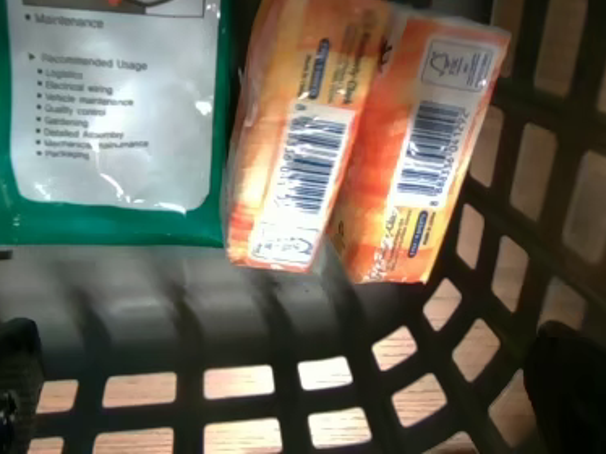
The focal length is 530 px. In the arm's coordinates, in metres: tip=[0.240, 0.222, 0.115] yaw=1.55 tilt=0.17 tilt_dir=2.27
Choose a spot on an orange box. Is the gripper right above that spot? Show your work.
Orange box: at (441, 70)
Spot straight below the gripper: (255, 224)
Error right in the image ≈ 0.047 m
Error up in the image ≈ 0.041 m
Image right, in the arm's axes = (cos(yaw), sin(yaw)) = (cos(1.55), sin(1.55)) = (0.021, 1.000)
Image up, in the arm's axes = (-sin(yaw), cos(yaw)) = (-1.000, 0.021)
Move = error right × image right + error up × image up = 0.047 × (0.021, 1.000) + 0.041 × (-1.000, 0.021) = (-0.040, 0.048) m
New position = tip + move = (0.240, 0.222) + (-0.040, 0.048) = (0.200, 0.270) m
Distance to move = √((-0.040)² + 0.048²) = 0.062 m
Lined up (within 0.02 m)? 0.062 ≥ 0.02, so no
